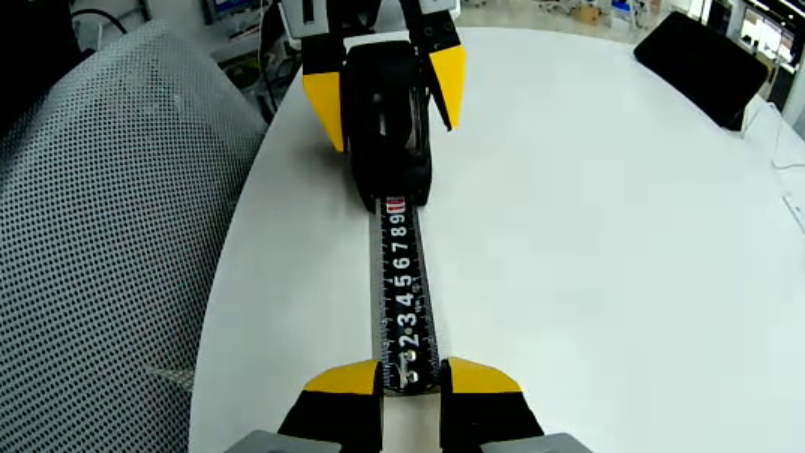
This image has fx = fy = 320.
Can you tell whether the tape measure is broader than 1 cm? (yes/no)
Yes.
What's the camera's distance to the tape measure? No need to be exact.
Roughly 13 cm.
